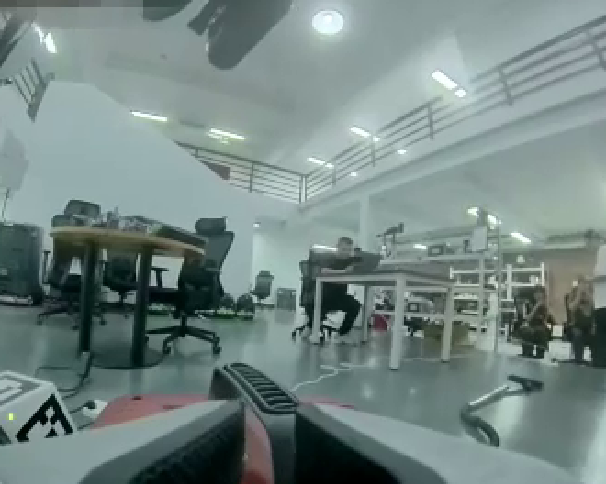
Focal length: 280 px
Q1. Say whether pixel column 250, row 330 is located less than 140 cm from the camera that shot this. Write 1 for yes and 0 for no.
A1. 0

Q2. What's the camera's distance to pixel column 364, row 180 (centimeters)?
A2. 479.4 cm

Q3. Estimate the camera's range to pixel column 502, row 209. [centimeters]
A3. 466.9 cm

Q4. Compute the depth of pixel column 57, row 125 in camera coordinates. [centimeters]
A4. 304.7 cm

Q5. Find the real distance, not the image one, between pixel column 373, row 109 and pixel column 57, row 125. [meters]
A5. 6.604 m

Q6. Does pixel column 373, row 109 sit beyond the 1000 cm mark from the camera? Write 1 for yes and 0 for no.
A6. 0

